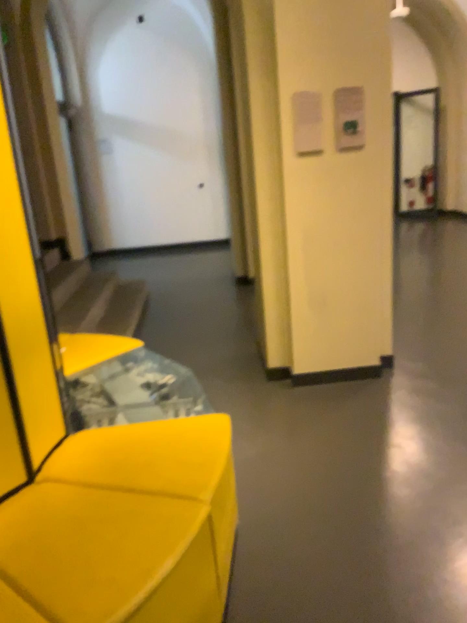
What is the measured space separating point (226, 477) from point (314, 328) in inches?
68.8

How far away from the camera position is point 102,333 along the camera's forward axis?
4.00 m

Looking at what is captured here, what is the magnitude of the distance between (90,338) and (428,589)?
6.42 ft

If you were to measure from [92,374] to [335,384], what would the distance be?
1.53 m

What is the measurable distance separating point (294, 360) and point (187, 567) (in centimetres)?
204

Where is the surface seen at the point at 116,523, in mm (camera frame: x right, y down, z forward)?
(-303, 572, 1376)

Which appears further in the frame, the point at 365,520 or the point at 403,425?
the point at 403,425

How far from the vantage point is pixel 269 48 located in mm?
2854

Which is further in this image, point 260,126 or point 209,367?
point 209,367

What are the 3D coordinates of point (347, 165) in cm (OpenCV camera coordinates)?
(64, -77, 292)

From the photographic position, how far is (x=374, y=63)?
278 cm

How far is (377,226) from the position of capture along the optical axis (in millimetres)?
3023

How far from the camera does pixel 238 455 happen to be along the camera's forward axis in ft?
8.38

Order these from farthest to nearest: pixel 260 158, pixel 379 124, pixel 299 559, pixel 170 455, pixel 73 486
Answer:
pixel 260 158 > pixel 379 124 > pixel 299 559 > pixel 170 455 > pixel 73 486

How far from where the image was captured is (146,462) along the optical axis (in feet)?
5.43

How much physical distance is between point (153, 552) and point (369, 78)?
254 centimetres

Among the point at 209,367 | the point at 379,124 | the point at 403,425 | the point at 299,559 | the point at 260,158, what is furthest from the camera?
the point at 209,367

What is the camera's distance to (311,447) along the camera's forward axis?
8.40 feet

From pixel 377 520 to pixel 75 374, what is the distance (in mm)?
1389

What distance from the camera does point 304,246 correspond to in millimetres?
3064

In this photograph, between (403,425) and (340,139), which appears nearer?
(403,425)

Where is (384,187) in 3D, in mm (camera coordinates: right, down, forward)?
(861, -664, 2977)

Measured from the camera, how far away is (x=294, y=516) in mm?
2104
